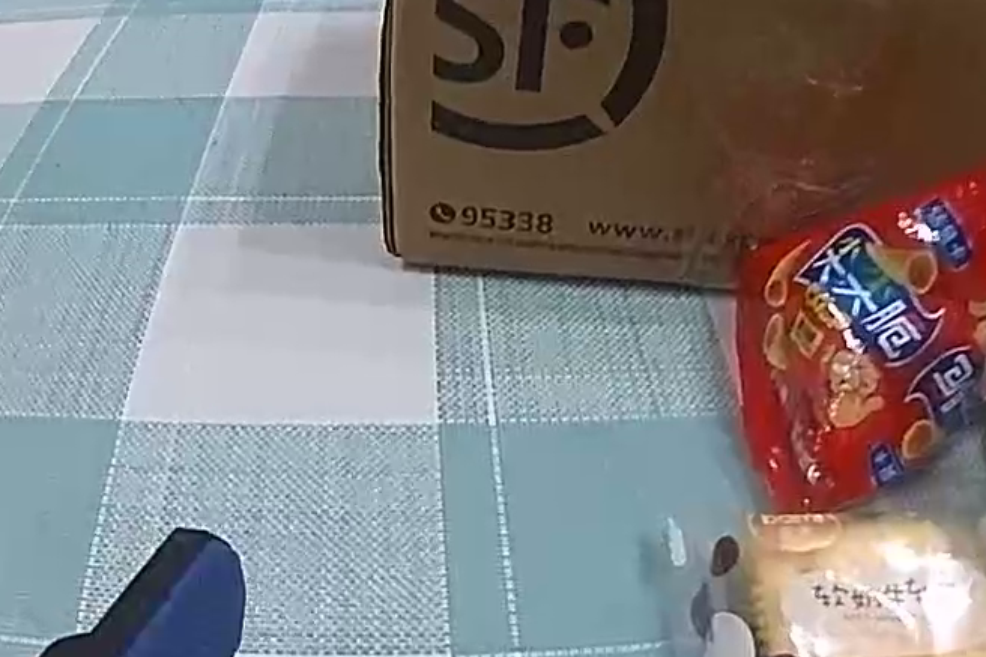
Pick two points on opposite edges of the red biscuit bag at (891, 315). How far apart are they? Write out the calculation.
True span ≈ 5.8 cm
Opposite edges: (856, 212), (937, 448)
Span in pixels = √((937 - 856)² + (448 - 212)²) = 250 px
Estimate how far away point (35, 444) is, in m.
0.18
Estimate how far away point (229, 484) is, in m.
0.18
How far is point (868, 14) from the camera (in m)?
0.20
